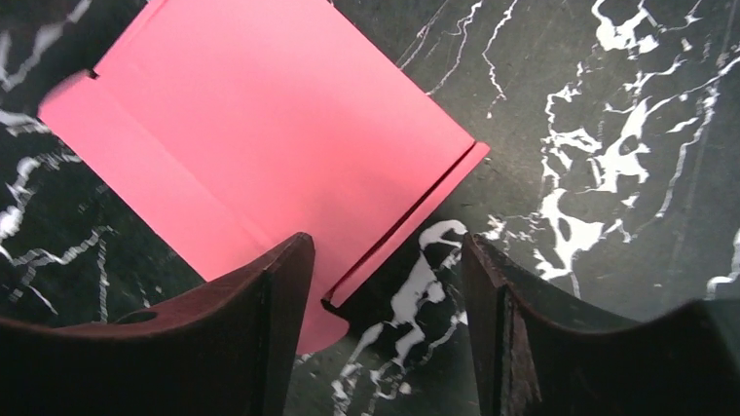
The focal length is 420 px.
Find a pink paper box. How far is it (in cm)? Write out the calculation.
Location: (249, 124)
Edge pixels: (136, 19), (389, 254)
Size in the image = sqrt((389 - 136)**2 + (254 - 19)**2) = 345 px
Actual size ~ 12.7 cm
Distance = focal length * actual size / size in the image = 420 * 12.7 / 345 = 15.5 cm
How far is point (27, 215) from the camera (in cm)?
18.7
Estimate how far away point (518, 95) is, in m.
0.17
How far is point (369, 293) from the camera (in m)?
0.18
